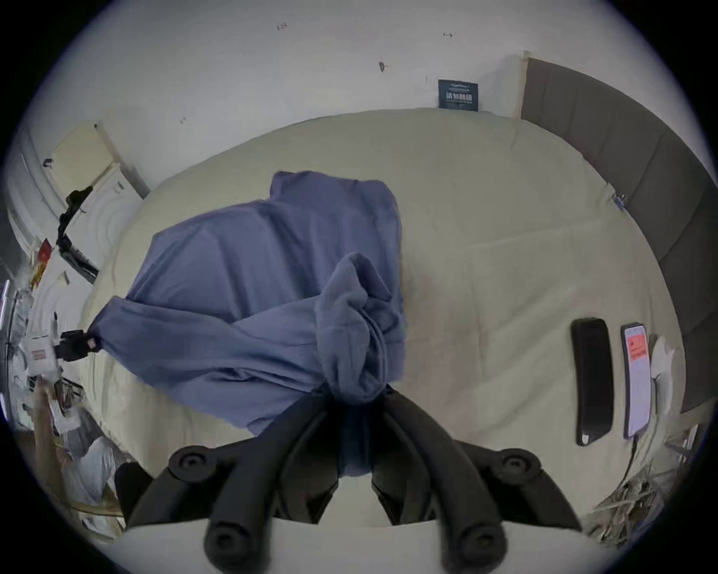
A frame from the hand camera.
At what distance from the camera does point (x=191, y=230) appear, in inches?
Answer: About 10.1 inches from the camera.
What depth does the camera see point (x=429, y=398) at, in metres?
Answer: 0.167 metres, roughly.
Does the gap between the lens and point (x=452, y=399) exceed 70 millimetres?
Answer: Yes.
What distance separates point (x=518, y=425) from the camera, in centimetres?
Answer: Estimated at 13.5 centimetres.
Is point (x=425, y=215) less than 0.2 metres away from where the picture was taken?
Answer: No.
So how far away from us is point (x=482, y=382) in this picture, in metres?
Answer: Somewhere near 0.164 metres.
